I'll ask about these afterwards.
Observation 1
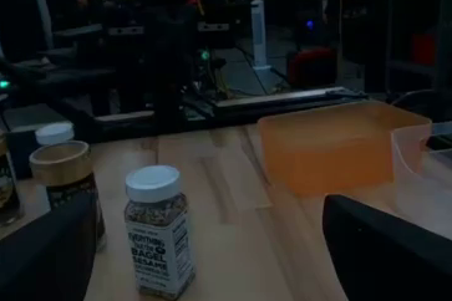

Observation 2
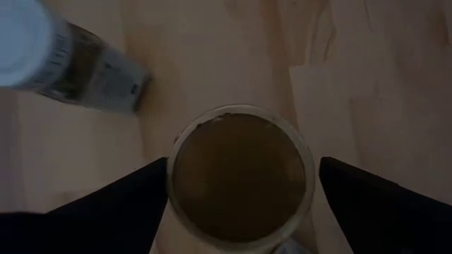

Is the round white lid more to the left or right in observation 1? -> Left
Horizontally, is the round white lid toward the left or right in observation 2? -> Left
